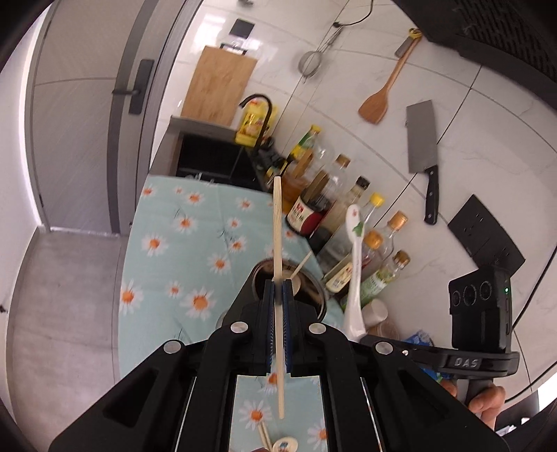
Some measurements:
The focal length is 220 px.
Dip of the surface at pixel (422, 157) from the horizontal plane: 85°
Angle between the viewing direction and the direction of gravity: 55°
